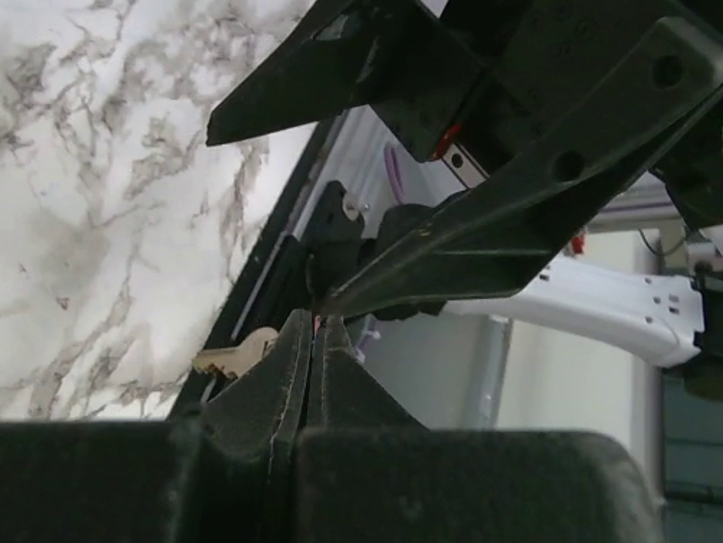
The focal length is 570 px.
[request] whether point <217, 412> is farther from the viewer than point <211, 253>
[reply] No
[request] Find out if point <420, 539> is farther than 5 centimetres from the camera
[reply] No
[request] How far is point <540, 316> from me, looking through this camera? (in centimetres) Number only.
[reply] 44.8
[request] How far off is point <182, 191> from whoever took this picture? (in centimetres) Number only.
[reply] 40.8
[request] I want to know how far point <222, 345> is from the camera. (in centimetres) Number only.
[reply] 43.8
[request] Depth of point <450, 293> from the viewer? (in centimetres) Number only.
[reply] 19.3
